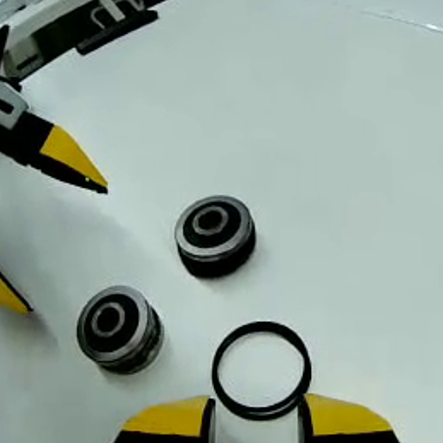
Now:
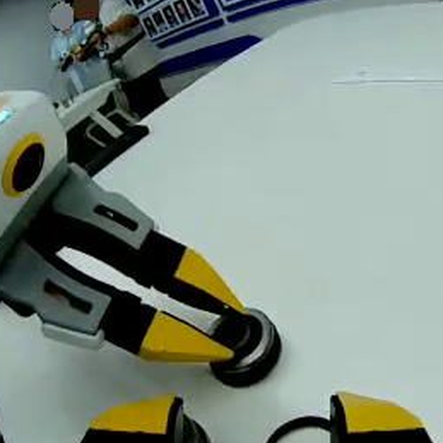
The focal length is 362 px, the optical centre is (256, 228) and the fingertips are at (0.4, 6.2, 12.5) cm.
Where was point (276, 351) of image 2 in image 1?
[249, 247]
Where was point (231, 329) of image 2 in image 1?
[207, 214]
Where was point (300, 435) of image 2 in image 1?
[259, 340]
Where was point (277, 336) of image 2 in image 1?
[254, 232]
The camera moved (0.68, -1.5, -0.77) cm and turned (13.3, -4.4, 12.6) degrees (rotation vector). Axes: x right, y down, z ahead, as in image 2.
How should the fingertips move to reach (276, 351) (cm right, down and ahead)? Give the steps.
In image 1: (249, 247)
Lens distortion: too large to triangulate
Estimated depth ~ 19.1 cm
Right of the camera ~ 1.1 cm
Down from the camera ~ 6.7 cm
Offset = (right, down, depth) - fingertips = (1.1, 6.7, 19.1) - (0.4, 6.2, 12.5) = (0.7, 0.5, 6.6) cm
Would closing now pinch that exact spot? no
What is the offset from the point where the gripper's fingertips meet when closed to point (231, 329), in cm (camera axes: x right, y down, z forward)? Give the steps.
In image 1: (207, 214)
Lens distortion: too large to triangulate
Estimated depth ~ 19.7 cm
Right of the camera = (x - centre x) * depth / focal length = (231 - 256) * 19.7 / 362 = -1.4 cm
Down from the camera = (y - centre y) * depth / focal length = (329 - 228) * 19.7 / 362 = 5.5 cm
Offset = (right, down, depth) - fingertips = (-1.4, 5.5, 19.7) - (0.4, 6.2, 12.5) = (-1.8, -0.7, 7.2) cm
Would closing now pinch that exact spot? no
